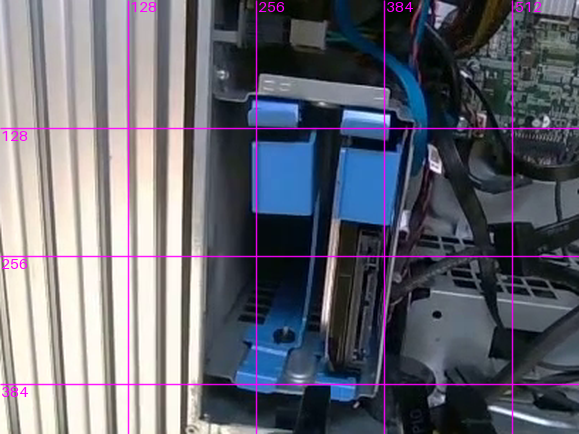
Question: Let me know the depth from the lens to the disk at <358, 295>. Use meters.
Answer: About 0.213 m

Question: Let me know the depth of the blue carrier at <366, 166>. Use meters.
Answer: About 0.192 m

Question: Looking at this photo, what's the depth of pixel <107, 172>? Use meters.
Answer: About 0.383 m

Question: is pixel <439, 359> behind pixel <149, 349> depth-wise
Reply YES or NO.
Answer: NO

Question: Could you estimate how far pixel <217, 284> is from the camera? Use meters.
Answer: About 0.245 m

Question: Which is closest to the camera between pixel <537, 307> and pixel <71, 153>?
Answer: Pixel <537, 307>

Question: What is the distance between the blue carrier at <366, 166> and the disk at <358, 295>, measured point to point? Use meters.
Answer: About 0.052 m

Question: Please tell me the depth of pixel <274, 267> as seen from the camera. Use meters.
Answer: About 0.332 m

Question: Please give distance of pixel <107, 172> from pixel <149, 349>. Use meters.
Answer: About 0.131 m

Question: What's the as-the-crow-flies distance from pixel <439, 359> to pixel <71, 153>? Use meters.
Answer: About 0.266 m

